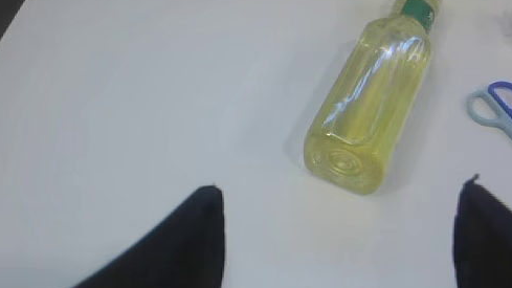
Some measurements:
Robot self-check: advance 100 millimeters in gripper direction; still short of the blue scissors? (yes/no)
yes
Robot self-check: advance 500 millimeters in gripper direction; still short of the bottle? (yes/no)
no
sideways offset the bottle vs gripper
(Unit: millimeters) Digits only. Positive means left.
-18
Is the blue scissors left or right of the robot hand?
right
